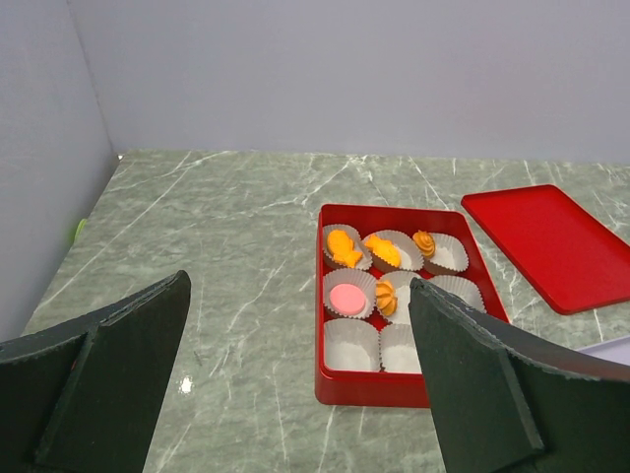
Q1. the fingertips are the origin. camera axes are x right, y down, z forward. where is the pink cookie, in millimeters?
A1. (47, 53, 329)

